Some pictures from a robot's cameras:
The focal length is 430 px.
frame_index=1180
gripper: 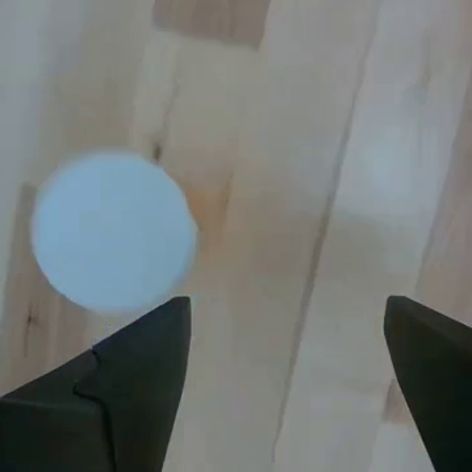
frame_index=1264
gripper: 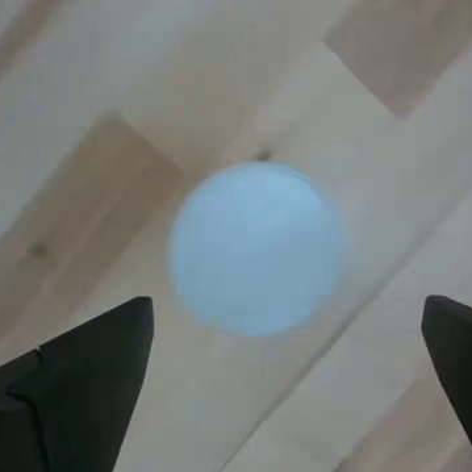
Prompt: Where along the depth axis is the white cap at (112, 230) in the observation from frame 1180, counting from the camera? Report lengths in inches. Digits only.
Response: 4.6

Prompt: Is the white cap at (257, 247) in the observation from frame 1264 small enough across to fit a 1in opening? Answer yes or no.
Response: No

